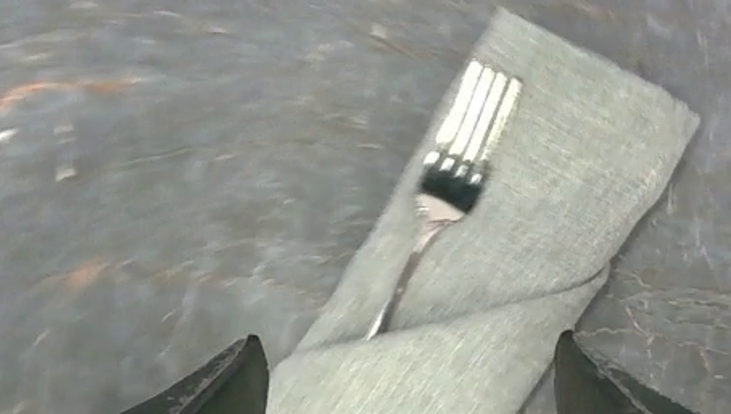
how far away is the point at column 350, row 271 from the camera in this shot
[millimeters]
Maybe 295 millimeters.
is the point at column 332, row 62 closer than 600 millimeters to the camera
Yes
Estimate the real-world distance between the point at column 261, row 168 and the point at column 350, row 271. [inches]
I get 3.1 inches.
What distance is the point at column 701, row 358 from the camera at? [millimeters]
Close to 266 millimeters.
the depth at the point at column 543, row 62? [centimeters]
27.3 centimeters, roughly.
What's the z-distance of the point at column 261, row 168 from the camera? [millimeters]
Roughly 343 millimeters.
